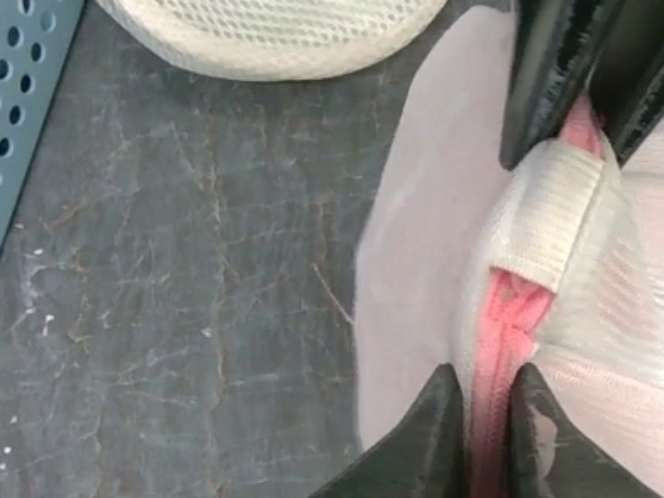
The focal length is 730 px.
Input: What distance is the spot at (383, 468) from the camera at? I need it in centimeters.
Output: about 9.0 cm
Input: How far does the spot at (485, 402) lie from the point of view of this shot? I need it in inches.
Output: about 4.7 in
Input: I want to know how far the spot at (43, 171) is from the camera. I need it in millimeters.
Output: about 379 mm
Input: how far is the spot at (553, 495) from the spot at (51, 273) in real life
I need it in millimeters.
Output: about 328 mm
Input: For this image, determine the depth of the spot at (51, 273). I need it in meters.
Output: about 0.369 m
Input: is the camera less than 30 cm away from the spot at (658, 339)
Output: yep
